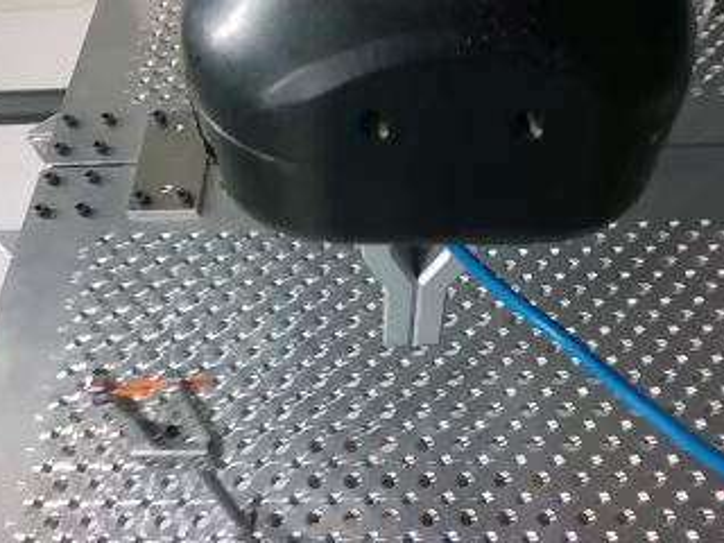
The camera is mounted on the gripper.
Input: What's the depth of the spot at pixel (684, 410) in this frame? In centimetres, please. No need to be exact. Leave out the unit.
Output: 38
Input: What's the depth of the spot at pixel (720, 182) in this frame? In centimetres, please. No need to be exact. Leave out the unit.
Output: 47
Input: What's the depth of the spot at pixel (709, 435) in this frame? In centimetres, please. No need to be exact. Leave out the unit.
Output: 37
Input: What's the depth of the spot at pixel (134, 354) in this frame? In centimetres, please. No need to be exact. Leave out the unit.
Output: 42
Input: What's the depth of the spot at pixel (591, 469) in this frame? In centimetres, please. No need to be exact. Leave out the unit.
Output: 36
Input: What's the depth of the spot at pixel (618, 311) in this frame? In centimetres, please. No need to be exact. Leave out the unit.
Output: 42
